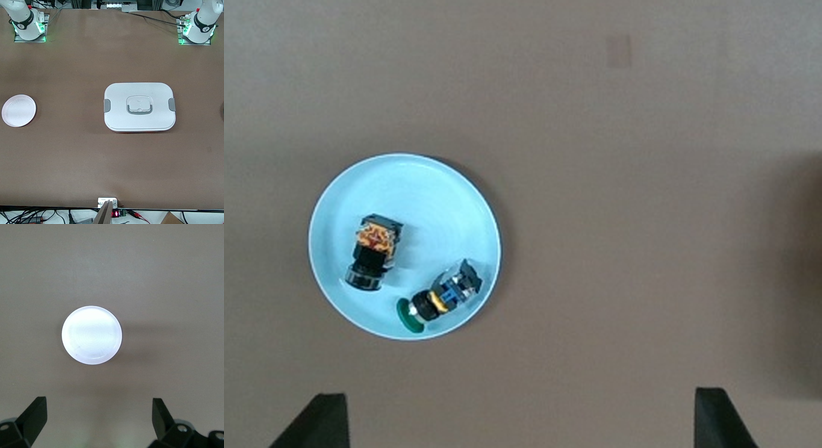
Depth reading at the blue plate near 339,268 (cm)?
about 59.9 cm
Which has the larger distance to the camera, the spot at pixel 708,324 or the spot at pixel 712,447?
the spot at pixel 708,324
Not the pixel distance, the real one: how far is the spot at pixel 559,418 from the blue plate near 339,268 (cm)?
about 27.1 cm
